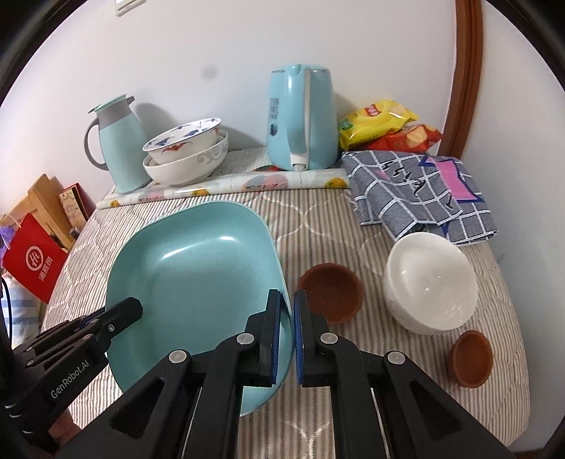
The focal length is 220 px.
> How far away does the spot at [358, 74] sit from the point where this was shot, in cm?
36.9 centimeters
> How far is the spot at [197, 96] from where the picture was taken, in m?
0.402 meters
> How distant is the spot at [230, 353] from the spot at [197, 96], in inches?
21.4 inches
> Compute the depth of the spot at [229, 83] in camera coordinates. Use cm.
38.9 centimeters
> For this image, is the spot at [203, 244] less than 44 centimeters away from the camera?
yes
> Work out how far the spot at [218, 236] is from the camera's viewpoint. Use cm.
17.7 centimeters
